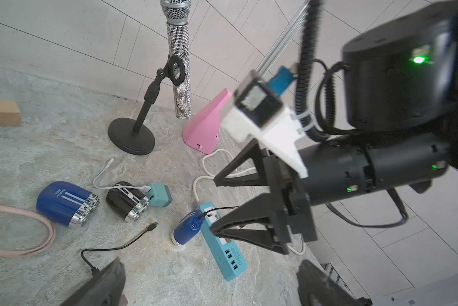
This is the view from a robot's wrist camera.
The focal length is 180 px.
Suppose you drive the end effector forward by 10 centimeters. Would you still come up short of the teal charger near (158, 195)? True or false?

True.

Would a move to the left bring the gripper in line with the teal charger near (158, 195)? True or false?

True.

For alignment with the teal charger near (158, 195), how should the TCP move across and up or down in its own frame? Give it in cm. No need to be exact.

Left: 11 centimeters, down: 13 centimeters.

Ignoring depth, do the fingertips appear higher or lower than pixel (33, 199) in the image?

Lower.

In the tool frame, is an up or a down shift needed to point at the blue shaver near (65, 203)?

Down.

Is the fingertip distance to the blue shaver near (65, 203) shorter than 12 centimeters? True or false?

False.

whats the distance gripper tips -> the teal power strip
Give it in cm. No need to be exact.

32 centimeters.

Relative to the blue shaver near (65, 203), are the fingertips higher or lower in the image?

Lower.

